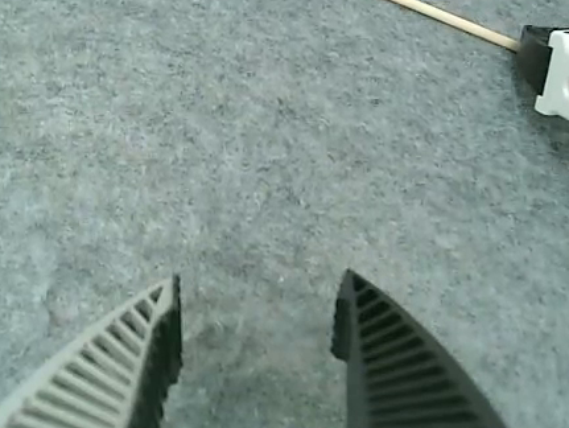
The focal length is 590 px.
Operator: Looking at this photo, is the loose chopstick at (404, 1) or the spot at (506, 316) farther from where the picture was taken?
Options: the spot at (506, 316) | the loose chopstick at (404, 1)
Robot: the loose chopstick at (404, 1)
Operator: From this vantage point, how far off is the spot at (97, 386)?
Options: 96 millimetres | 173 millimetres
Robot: 96 millimetres
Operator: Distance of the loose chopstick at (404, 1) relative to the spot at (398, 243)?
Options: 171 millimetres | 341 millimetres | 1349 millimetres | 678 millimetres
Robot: 171 millimetres
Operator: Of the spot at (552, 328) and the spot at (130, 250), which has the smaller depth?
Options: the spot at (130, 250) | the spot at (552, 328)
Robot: the spot at (130, 250)
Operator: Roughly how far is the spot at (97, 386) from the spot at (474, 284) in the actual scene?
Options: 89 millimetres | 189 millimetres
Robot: 189 millimetres
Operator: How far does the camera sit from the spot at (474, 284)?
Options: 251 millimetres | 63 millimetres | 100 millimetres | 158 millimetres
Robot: 251 millimetres
